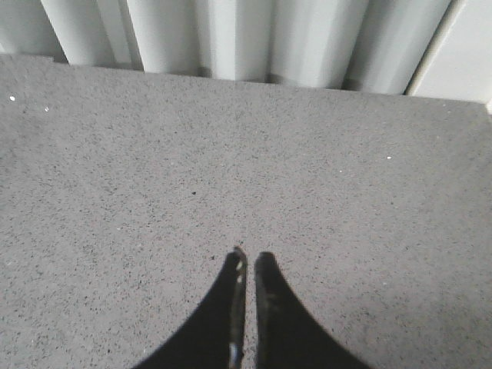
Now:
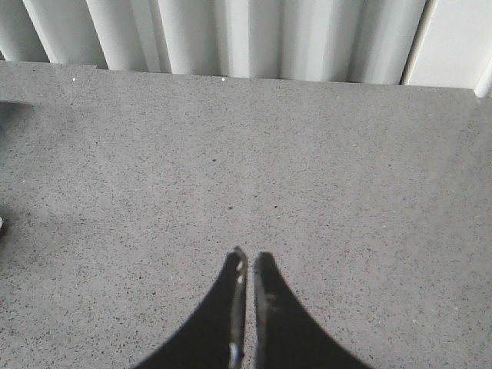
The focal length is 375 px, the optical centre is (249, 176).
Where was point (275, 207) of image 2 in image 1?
hidden
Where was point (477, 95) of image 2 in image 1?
[489, 112]
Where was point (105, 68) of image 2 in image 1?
[64, 62]
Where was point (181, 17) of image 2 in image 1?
[154, 10]
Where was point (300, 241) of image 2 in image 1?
hidden
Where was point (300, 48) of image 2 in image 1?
[295, 49]
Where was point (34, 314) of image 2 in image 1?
out of view
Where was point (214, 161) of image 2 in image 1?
[194, 193]
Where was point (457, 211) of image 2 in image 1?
[466, 263]
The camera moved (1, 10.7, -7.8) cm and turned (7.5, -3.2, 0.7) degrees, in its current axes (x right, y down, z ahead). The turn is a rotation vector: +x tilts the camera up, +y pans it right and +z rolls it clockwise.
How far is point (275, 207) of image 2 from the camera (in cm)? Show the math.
In image 1: hidden, so can't triangulate
Estimated depth ≈ 49.5 cm
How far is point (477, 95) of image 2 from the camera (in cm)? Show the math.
In image 1: (489, 112)
Lens distortion: small
Corrected for the turn = (489, 112) rotated by (-7.5, 3.2, -0.7) degrees = (515, 157)
Parallax in y = 157 - 95 = 62 px
Pixels from centre = 157 - 176 = -19 px
Depth = (focal length × move down - pixels from centre × move ahead) / parallax = (375 × 10.7 - (-19) × (-7.8)) / 62 = (4012.5 - 148.2) / 62 = 3864.3 / 62 = 62.3 cm
